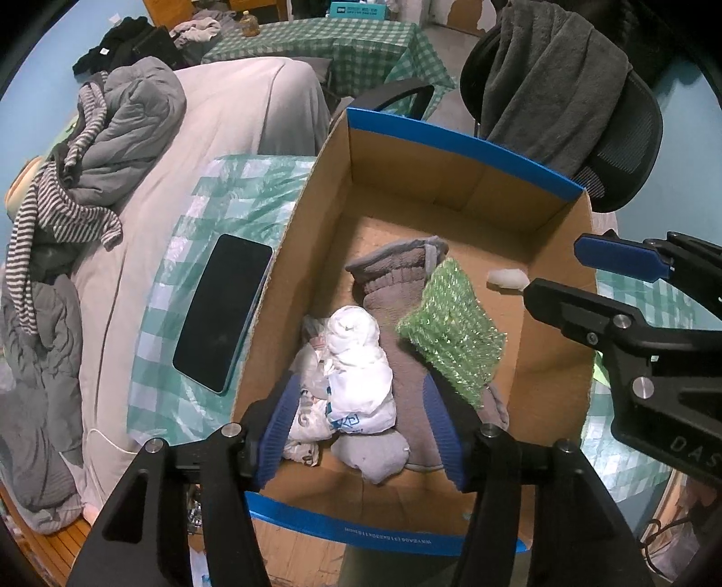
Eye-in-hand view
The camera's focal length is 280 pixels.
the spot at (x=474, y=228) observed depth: 28 centimeters.
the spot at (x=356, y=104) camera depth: 41 centimeters.
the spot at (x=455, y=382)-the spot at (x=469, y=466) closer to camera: The spot at (x=469, y=466).
